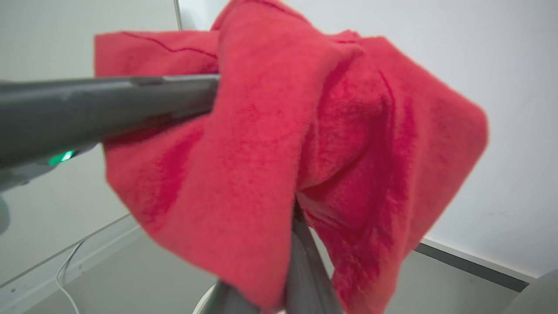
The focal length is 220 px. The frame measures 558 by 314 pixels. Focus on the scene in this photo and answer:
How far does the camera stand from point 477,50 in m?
0.403

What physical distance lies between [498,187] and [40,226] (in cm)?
114.7

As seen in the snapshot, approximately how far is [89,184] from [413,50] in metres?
0.916

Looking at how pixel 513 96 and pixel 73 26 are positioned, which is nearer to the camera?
pixel 513 96

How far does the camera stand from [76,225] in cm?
59.8

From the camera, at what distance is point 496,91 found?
412mm

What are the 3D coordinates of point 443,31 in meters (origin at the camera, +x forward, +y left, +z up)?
(0.421, -0.341, 0.293)

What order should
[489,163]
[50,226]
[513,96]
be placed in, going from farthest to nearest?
[50,226], [489,163], [513,96]

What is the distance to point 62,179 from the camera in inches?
21.59

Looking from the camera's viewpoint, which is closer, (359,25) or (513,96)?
(513,96)

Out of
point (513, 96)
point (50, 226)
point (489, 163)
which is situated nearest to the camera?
point (513, 96)

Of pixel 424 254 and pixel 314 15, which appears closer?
pixel 314 15

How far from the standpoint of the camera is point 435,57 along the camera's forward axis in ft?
1.470

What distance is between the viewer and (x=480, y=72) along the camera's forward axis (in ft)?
1.360

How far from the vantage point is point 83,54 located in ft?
1.737

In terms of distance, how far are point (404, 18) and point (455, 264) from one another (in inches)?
26.01

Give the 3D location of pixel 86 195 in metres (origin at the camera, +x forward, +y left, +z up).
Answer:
(0.603, 0.558, -0.064)

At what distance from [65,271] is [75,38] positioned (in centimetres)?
64.7

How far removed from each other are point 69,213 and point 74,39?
1.512 feet

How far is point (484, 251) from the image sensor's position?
1.806ft

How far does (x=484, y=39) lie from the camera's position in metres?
0.388

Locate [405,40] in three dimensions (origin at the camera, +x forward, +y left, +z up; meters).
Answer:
(0.466, -0.285, 0.299)

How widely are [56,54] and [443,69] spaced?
90.1 centimetres
